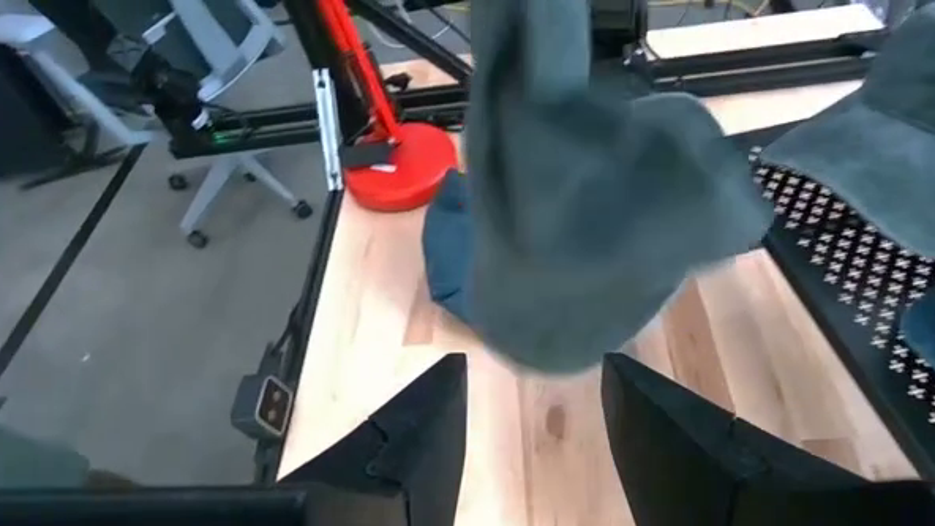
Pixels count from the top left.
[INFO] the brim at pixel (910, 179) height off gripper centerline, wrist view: Up 1 centimeter
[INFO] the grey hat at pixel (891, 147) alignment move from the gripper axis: Right 23 centimeters and up 3 centimeters
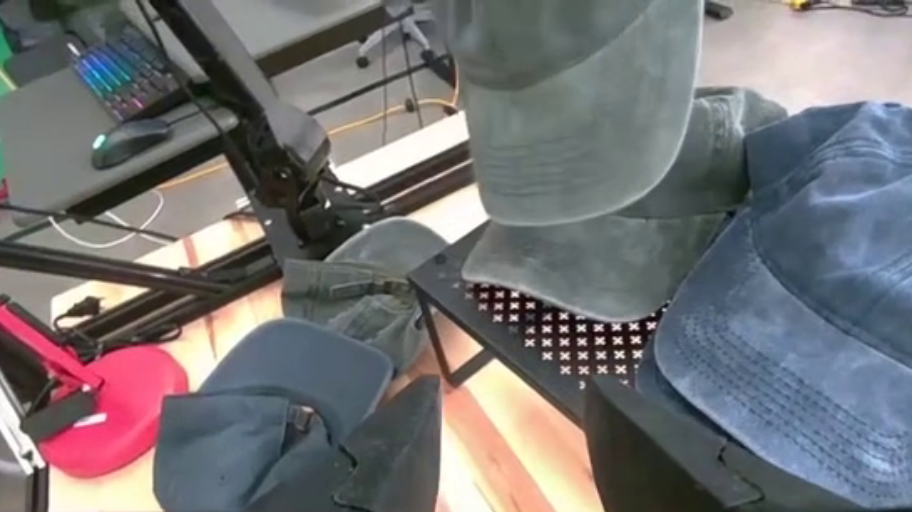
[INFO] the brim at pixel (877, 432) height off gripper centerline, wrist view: Down 8 centimeters
